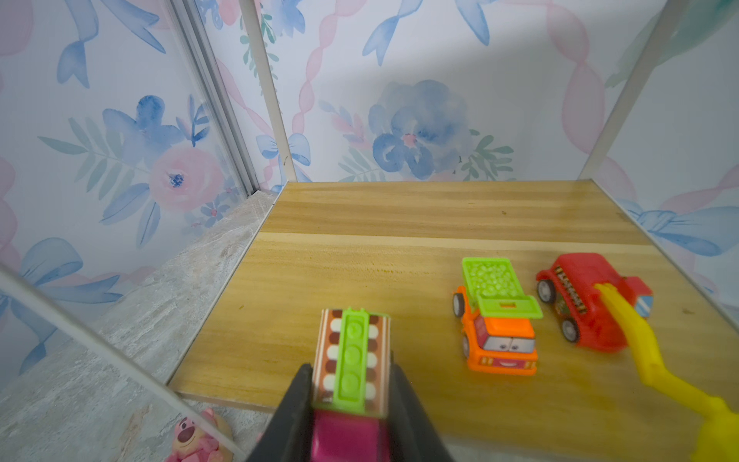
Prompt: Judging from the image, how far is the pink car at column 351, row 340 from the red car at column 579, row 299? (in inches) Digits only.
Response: 4.7

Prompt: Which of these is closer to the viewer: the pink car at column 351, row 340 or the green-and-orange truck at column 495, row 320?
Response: pink car

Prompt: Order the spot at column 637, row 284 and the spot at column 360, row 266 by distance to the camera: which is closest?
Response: spot at column 637, row 284

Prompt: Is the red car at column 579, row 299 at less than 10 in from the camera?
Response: yes

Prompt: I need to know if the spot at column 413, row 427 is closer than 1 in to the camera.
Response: no

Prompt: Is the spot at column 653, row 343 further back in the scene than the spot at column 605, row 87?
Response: no

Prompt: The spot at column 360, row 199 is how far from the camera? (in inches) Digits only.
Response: 9.7

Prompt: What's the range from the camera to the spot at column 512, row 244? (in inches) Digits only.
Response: 7.3

